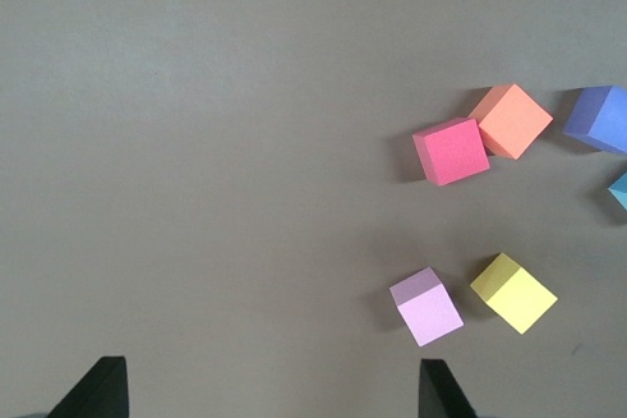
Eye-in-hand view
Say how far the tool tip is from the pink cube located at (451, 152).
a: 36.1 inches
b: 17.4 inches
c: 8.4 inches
b
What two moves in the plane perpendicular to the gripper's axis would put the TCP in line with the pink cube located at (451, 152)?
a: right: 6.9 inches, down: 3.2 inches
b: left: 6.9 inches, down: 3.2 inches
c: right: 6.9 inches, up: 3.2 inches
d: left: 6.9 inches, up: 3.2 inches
c
